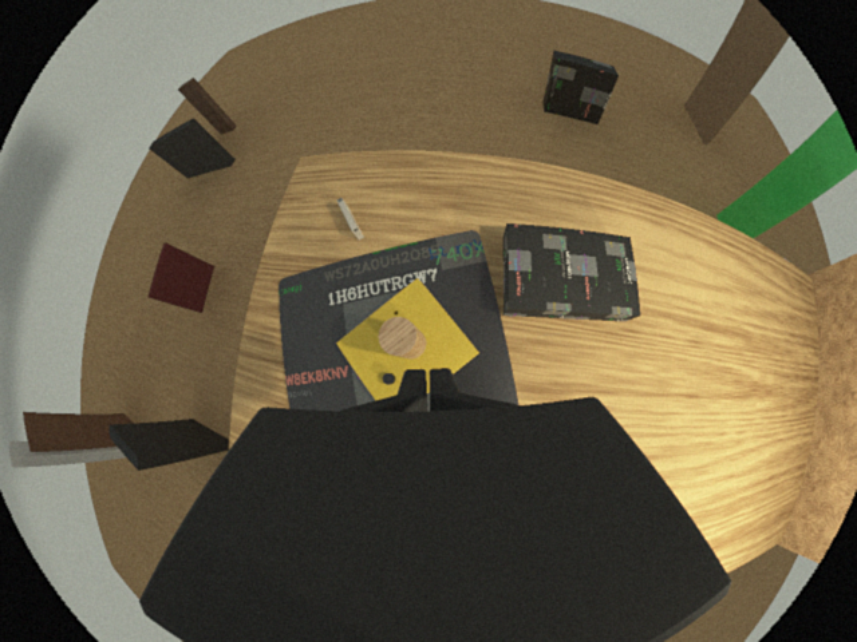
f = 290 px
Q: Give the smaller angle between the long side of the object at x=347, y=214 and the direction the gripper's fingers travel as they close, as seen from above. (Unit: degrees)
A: 63 deg
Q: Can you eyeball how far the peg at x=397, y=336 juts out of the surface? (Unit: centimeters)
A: 6.4 centimetres
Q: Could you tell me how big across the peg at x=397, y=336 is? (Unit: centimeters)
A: 3.3 centimetres
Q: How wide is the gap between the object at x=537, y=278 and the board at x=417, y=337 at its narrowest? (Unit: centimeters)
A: 4.8 centimetres
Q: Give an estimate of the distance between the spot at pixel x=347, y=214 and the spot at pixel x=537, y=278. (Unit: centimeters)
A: 23.5 centimetres
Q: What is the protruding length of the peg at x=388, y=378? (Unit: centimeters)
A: 0.8 centimetres
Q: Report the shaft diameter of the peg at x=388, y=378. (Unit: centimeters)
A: 1.3 centimetres
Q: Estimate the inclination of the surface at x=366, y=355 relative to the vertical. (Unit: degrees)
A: 90 deg
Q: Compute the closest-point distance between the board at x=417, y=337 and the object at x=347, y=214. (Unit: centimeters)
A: 9.4 centimetres
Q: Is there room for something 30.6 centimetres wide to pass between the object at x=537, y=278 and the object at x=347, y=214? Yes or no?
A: no
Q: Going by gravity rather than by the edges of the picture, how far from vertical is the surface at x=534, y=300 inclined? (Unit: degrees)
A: 90 deg
